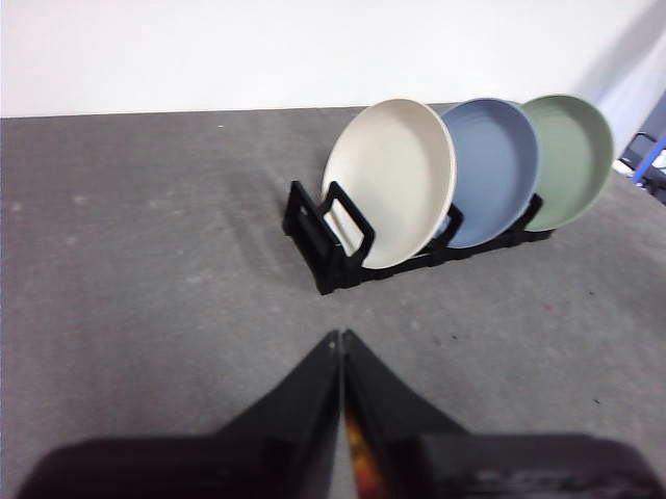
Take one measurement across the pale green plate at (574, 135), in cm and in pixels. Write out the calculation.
Actual size: about 18.0 cm
Edge pixels: (565, 95), (571, 221)
Size in the image = sqrt((571 - 565)^2 + (221 - 95)^2) = 126 px
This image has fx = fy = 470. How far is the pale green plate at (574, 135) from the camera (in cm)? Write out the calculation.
Distance = focal length * actual size / size in the image = 470 * 18.0 / 126 = 67.1 cm
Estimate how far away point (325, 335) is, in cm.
50.4
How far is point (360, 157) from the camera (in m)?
0.610
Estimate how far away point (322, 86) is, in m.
0.849
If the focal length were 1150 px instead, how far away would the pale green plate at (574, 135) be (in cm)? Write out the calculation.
Distance = focal length * actual size / size in the image = 1150 * 18.0 / 126 = 164.3 cm
